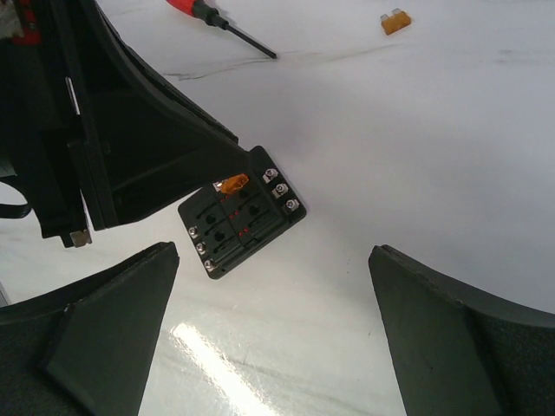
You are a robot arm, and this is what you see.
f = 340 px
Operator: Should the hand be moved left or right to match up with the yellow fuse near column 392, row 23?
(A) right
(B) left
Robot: A
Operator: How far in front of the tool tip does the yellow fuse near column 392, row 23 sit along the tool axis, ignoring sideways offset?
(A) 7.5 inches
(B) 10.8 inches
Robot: A
